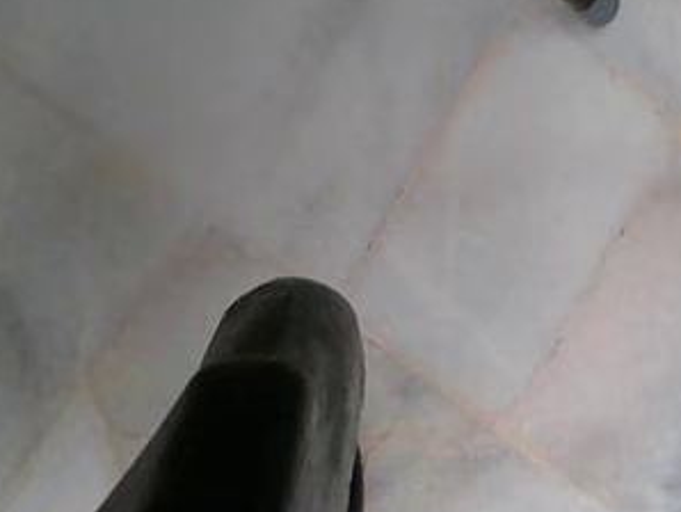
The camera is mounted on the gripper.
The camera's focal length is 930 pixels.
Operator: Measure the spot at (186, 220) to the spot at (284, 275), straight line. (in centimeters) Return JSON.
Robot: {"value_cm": 7.9}
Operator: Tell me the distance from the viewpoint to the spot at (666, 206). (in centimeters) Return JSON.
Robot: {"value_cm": 64.7}
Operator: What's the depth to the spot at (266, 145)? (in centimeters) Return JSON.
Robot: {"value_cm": 66.4}
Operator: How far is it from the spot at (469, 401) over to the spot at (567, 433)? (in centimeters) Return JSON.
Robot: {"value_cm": 7.3}
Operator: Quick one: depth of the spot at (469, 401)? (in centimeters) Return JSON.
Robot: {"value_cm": 64.4}
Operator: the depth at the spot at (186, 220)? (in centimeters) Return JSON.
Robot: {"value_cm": 66.3}
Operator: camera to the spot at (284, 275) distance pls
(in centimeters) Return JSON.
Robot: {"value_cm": 65.7}
